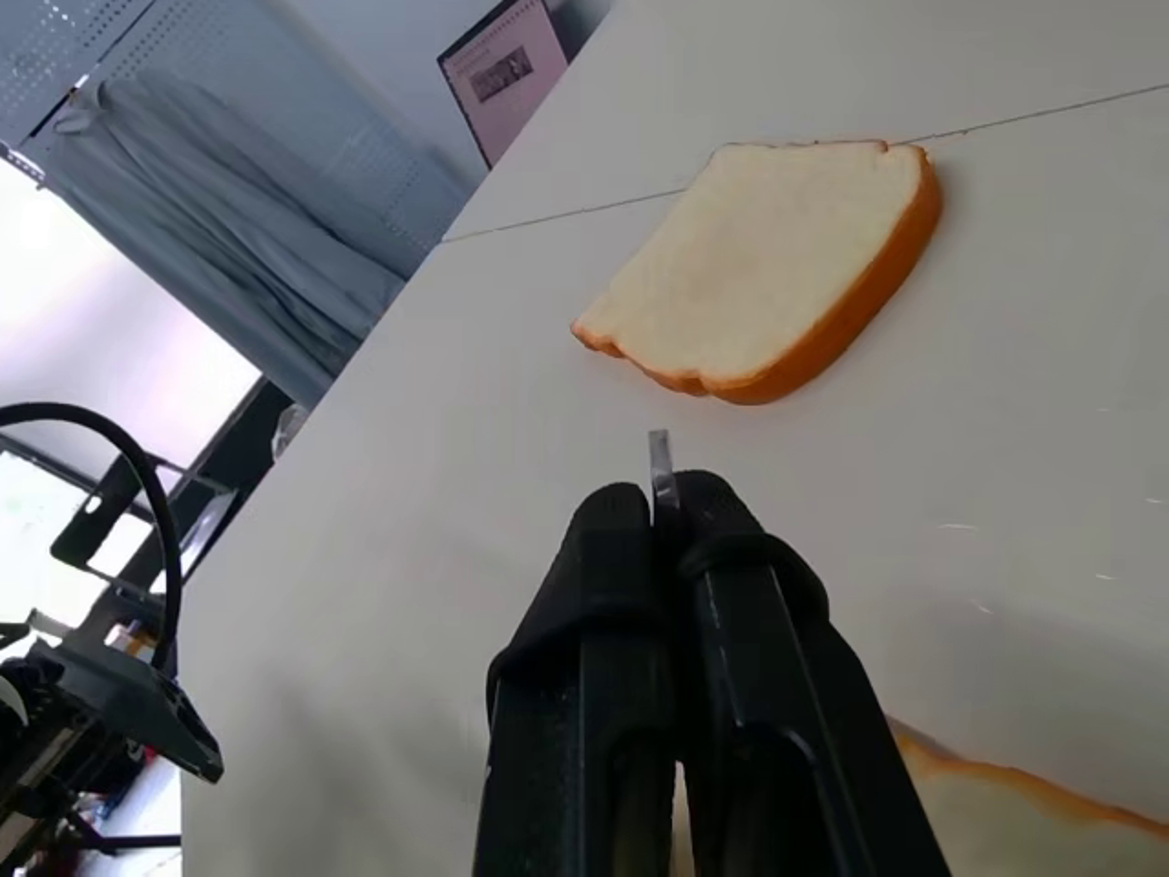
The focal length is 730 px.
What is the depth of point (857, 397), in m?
0.197
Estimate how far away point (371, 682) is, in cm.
29.3
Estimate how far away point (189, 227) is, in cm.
125.4
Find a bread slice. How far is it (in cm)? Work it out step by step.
Position in the image: (780, 251)
Edges: (668, 387), (872, 141)
Size in the image = sqrt((872 - 668)^2 + (387 - 141)^2) = 320 px
True size ≈ 10.6 cm
Depth = focal length * true size / size in the image = 730 * 10.6 / 320 = 24.2 cm
